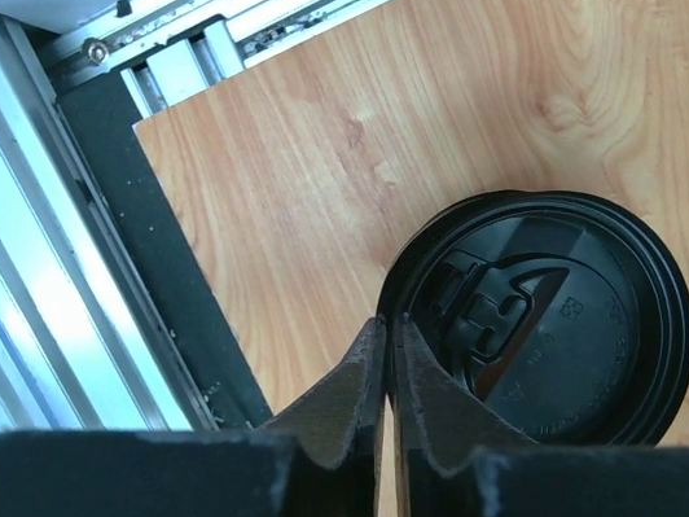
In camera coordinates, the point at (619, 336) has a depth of 16.1 cm.
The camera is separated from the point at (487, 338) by 16.1 cm.
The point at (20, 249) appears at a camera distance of 26.6 cm.
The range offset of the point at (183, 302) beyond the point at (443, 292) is 11.5 cm.
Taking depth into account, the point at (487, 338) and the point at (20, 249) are 21.7 cm apart.
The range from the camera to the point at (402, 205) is 23.5 cm.
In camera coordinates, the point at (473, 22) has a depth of 21.8 cm.
